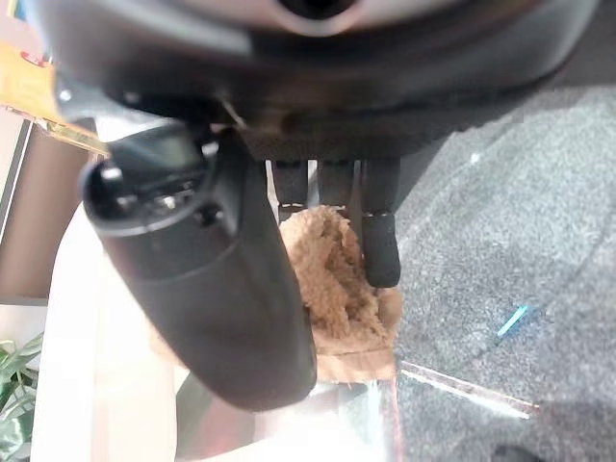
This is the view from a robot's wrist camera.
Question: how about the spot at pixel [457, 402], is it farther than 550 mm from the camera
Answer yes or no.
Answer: No

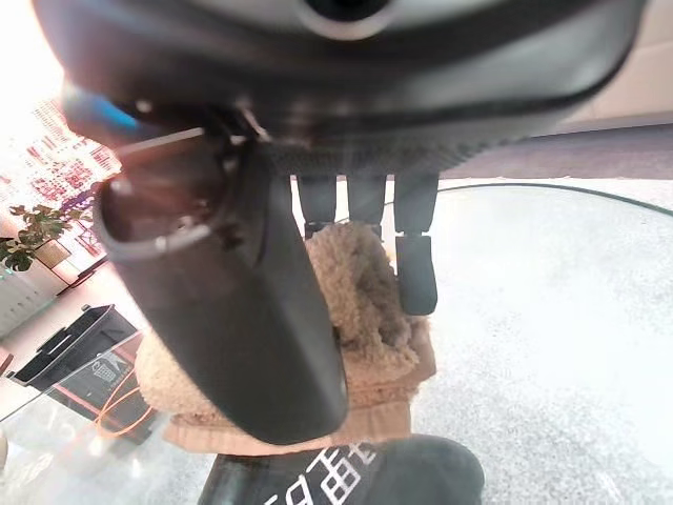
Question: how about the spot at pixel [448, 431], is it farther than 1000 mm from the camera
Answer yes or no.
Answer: No

